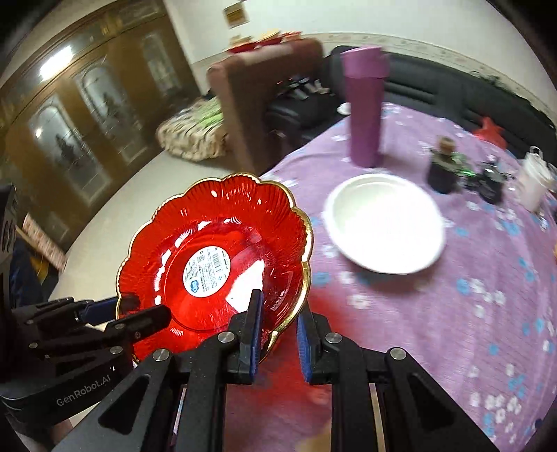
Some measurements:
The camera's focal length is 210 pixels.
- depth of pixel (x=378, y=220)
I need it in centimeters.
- about 27.6 cm
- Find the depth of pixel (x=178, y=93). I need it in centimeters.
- about 230.3 cm
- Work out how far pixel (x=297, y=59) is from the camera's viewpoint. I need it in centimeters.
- about 109.2 cm
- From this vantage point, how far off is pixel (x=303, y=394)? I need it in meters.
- about 0.181 m
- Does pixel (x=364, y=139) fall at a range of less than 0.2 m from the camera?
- no
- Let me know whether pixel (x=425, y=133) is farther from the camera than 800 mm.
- no
